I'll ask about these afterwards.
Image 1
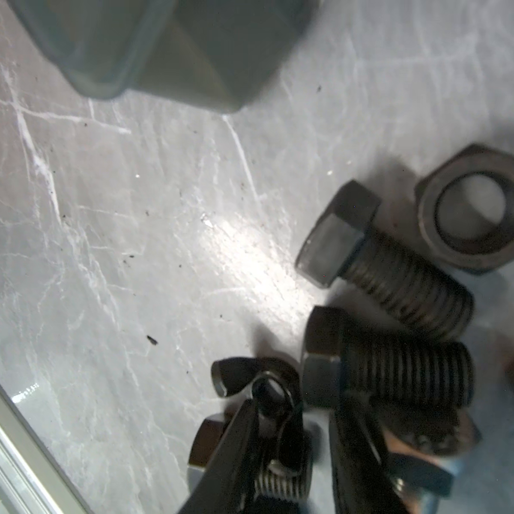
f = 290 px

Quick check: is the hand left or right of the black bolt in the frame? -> Left
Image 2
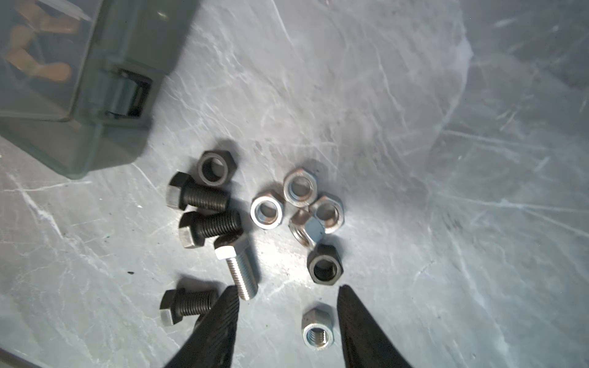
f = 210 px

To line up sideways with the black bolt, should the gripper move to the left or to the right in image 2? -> Left
